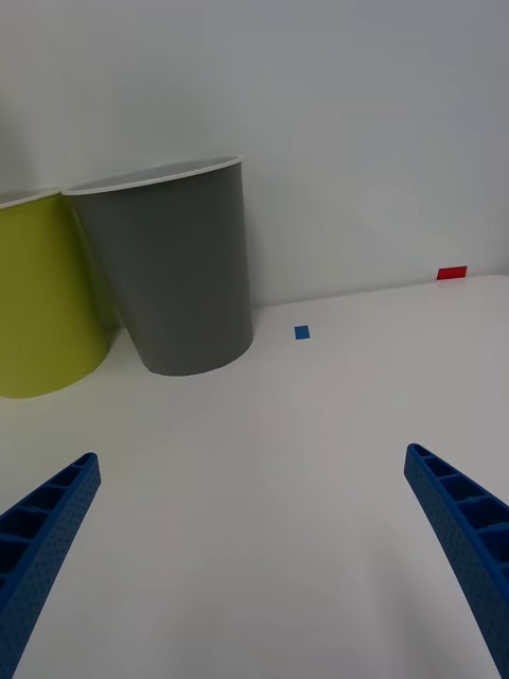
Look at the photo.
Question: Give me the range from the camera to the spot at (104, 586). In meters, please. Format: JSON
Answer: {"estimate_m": 0.305}

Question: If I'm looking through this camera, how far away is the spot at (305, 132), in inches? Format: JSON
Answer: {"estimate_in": 21.4}

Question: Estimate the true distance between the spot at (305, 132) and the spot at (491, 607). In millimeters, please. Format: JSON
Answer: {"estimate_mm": 563}

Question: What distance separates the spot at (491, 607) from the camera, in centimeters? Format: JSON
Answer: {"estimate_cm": 9.1}

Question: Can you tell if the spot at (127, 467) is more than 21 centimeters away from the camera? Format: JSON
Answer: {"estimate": true}

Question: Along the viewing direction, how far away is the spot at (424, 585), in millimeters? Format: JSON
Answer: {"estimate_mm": 252}

